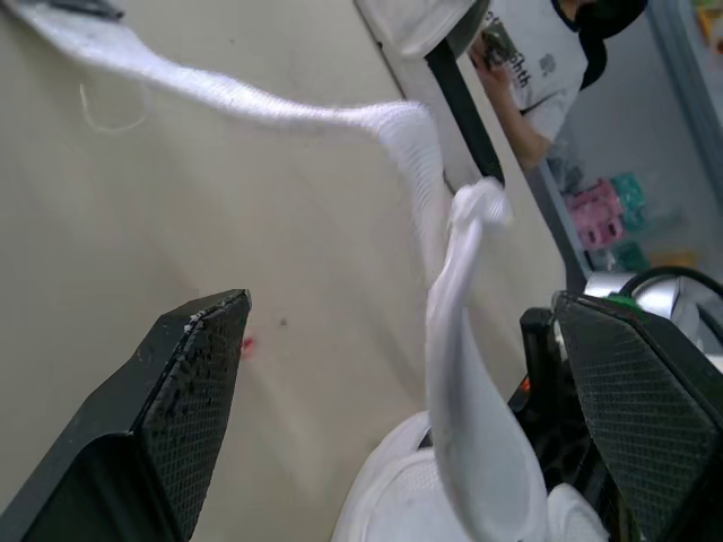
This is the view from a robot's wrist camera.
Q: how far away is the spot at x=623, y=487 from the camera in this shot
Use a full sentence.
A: The distance from the camera to the spot at x=623, y=487 is 7.6 cm.
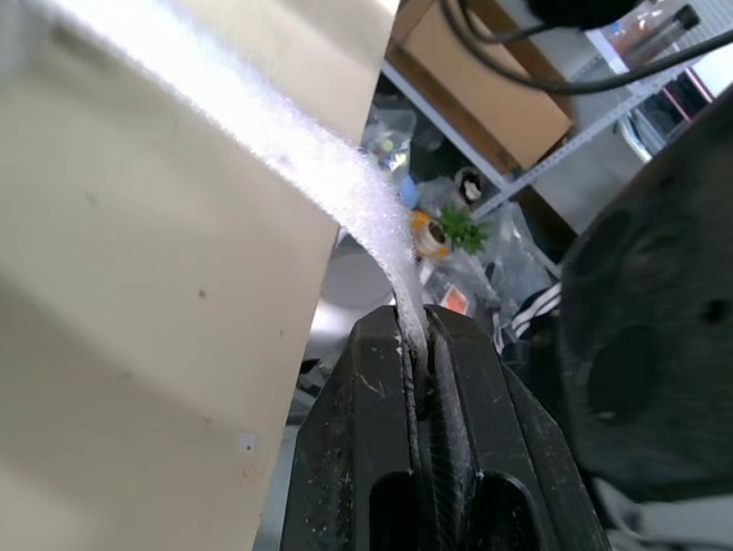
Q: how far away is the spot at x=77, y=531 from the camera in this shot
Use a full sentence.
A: The distance from the camera to the spot at x=77, y=531 is 9.6 cm.
